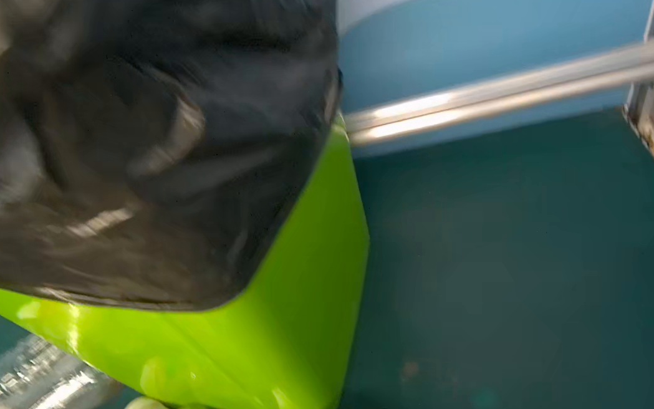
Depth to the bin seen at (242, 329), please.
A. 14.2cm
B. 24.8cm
B
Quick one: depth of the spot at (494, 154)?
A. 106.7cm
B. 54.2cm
B
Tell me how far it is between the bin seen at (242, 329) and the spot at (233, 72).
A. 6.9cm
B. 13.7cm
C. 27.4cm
B
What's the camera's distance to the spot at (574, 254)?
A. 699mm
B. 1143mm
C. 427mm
C
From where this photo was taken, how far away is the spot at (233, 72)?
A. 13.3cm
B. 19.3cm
B
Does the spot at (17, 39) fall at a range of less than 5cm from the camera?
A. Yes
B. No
B
